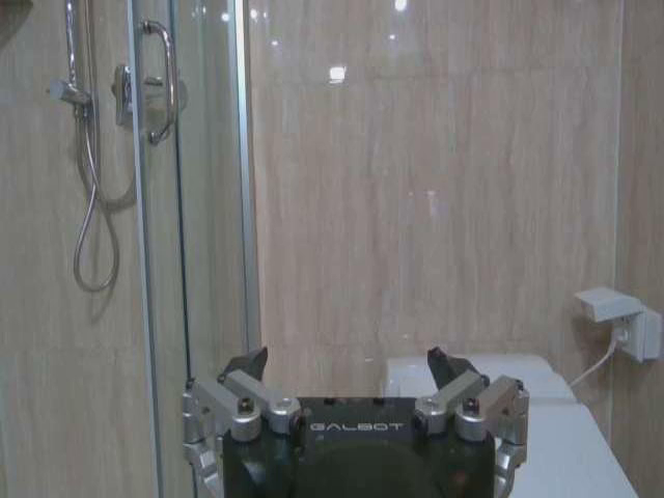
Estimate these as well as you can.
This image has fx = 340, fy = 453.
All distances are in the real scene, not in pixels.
Q1. What's the as-the-crow-flies distance from pixel (x=52, y=395) to pixel (x=490, y=309)?
A1. About 54.9 inches

Q2. What's the as-the-crow-flies distance from pixel (x=483, y=184) to pixel (x=108, y=331)?
A2. About 47.6 inches

Q3. What's the as-the-crow-flies distance from pixel (x=413, y=105) to pixel (x=306, y=256)?
A3. About 18.0 inches

Q4. How far away does pixel (x=52, y=395) sit from the point where this was shot?
A4. About 42.8 inches

Q5. is pixel (x=413, y=105) further away than 80 inches from cam
(Y/N)
A5. N

Q6. What's the depth to pixel (x=108, y=331)?
A6. About 41.9 inches

